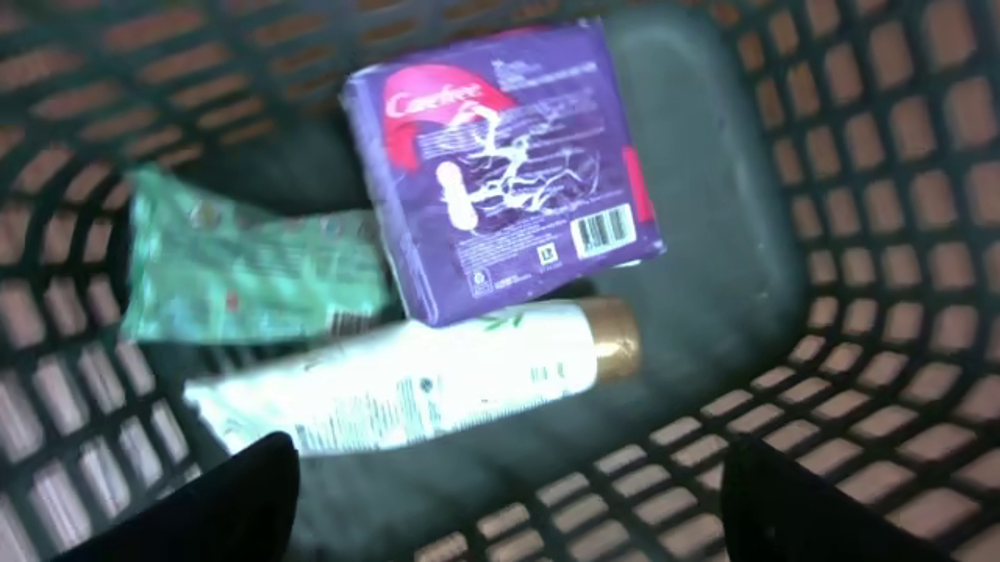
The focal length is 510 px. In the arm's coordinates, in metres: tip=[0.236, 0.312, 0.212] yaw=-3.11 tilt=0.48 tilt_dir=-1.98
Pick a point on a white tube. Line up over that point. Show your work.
White tube: pixel (407, 381)
Spot straight below the gripper: (431, 345)
Offset right in the picture ~ -0.012 m
Offset up in the picture ~ -0.018 m
Picture right, in the arm's axes = (cos(yaw), sin(yaw)) = (cos(-3.11), sin(-3.11)) = (-1.000, -0.032)
Picture up, in the arm's axes = (-sin(yaw), cos(yaw)) = (0.032, -1.000)
Move = offset right * picture right + offset up * picture up = -0.012 * (-1.000, -0.032) + (-0.018) * (0.032, -1.000) = (0.011, 0.018) m
Target = tip + move = (0.236, 0.312) + (0.011, 0.018) = (0.247, 0.330) m
Length of the move = sqrt(0.011**2 + 0.018**2) = 0.021 m
Lined up to begin with (within 0.02 m)? 0.021 >= 0.02, so no
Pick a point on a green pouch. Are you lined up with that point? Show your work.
Green pouch: pixel (252, 272)
Spot straight below the gripper: (431, 345)
Offset right in the picture ~ -0.083 m
Offset up in the picture ~ 0.035 m
Picture right, in the arm's axes = (cos(yaw), sin(yaw)) = (cos(-3.11), sin(-3.11)) = (-1.000, -0.032)
Picture up, in the arm's axes = (-sin(yaw), cos(yaw)) = (0.032, -1.000)
Move = offset right * picture right + offset up * picture up = -0.083 * (-1.000, -0.032) + 0.035 * (0.032, -1.000) = (0.084, -0.032) m
Target = tip + move = (0.236, 0.312) + (0.084, -0.032) = (0.320, 0.280) m
Length of the move = sqrt(0.084**2 + (-0.032)**2) = 0.090 m
Lined up (within 0.02 m)? 0.090 >= 0.02, so no
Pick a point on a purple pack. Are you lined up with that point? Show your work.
Purple pack: pixel (500, 164)
Spot straight below the gripper: (431, 345)
Offset right in the picture ~ 0.028 m
Offset up in the picture ~ 0.083 m
Picture right, in the arm's axes = (cos(yaw), sin(yaw)) = (cos(-3.11), sin(-3.11)) = (-1.000, -0.032)
Picture up, in the arm's axes = (-sin(yaw), cos(yaw)) = (0.032, -1.000)
Move = offset right * picture right + offset up * picture up = 0.028 * (-1.000, -0.032) + 0.083 * (0.032, -1.000) = (-0.025, -0.084) m
Target = tip + move = (0.236, 0.312) + (-0.025, -0.084) = (0.211, 0.228) m
Length of the move = sqrt((-0.025)**2 + (-0.084)**2) = 0.088 m
Lined up (within 0.02 m)? 0.088 >= 0.02, so no
